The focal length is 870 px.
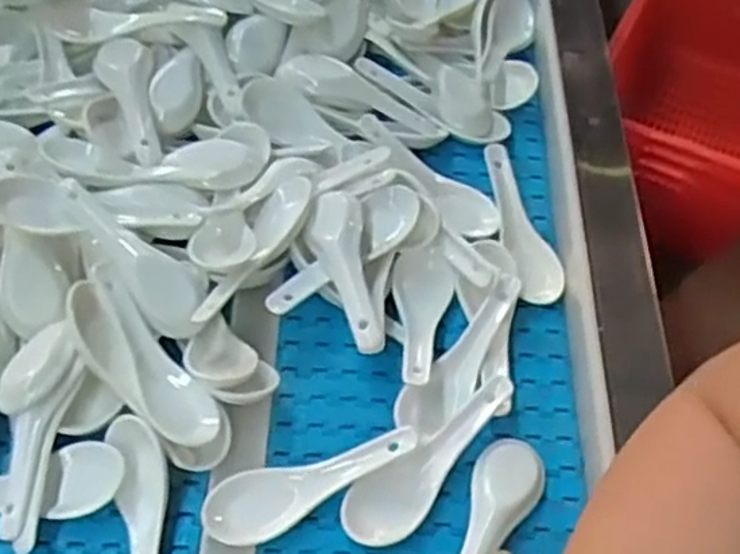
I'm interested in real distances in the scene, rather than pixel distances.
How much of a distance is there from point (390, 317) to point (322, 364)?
0.054 m

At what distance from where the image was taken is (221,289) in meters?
0.519

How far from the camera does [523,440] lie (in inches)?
20.66

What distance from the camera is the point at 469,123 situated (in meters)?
0.654

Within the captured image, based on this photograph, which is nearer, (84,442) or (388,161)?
(84,442)

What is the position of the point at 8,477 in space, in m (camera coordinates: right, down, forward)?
(-0.196, 0.109, 0.469)

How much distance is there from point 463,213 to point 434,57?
0.467ft

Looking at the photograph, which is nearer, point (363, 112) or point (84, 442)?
point (84, 442)

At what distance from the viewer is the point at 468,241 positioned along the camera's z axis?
57.2 centimetres

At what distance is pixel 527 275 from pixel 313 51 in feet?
0.774

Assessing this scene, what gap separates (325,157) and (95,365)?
22.1cm

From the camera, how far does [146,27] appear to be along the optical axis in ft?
2.119

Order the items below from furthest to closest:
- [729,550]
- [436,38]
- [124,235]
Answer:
[436,38], [124,235], [729,550]

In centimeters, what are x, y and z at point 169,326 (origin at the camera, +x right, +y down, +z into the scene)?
(-12.0, 3.0, 52.2)

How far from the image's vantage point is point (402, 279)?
0.577m

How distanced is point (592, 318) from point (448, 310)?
0.304 feet

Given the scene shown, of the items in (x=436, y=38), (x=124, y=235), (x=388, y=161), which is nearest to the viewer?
(x=124, y=235)

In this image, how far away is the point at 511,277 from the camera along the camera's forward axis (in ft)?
1.838

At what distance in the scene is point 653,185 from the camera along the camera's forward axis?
5.036 ft

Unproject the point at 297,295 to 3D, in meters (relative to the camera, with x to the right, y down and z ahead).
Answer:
(-0.045, 0.012, 0.538)

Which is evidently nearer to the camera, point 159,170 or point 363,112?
point 159,170

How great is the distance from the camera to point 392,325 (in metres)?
0.559

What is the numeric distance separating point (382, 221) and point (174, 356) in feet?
0.521
